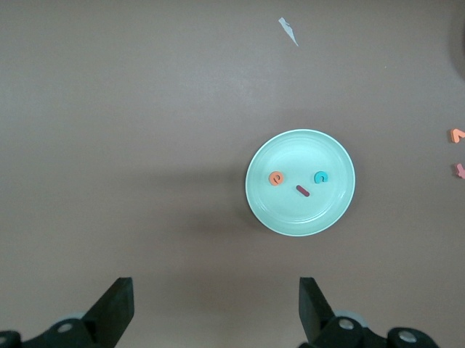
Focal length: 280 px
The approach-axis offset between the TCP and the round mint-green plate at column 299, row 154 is 0.354 m.
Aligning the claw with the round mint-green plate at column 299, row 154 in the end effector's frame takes 0.127 m right and 0.074 m up.
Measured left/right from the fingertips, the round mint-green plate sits 0.127 m right.
